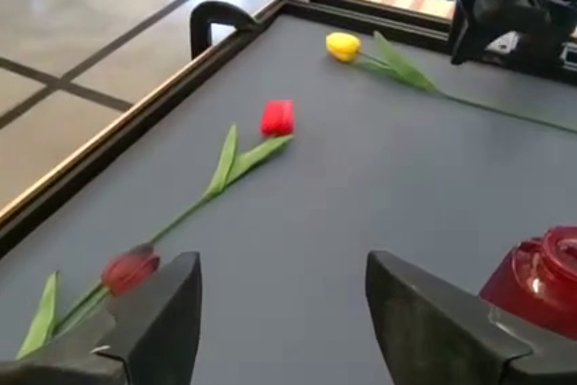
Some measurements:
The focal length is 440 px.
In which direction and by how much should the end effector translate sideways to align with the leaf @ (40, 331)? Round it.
left by 16 centimetres
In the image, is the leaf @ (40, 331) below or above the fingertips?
below
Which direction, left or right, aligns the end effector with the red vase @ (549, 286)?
right
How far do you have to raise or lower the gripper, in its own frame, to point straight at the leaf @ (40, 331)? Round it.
down by 15 centimetres
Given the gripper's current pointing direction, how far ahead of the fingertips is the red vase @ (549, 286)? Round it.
10 centimetres
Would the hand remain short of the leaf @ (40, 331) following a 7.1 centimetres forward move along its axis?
yep
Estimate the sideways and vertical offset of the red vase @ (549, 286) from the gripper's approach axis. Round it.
right by 15 centimetres / down by 6 centimetres
